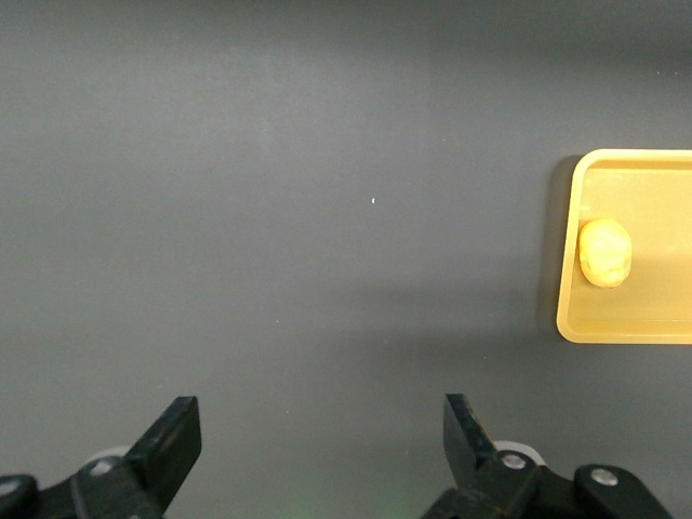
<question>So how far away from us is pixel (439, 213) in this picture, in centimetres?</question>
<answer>57.6 cm</answer>
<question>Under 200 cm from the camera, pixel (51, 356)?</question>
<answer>Yep</answer>
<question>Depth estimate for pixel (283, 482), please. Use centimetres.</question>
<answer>66.4 cm</answer>
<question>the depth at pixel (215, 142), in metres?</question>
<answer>0.556 m</answer>
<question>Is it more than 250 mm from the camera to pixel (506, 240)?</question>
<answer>Yep</answer>
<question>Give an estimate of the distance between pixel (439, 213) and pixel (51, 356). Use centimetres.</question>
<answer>60.6 cm</answer>
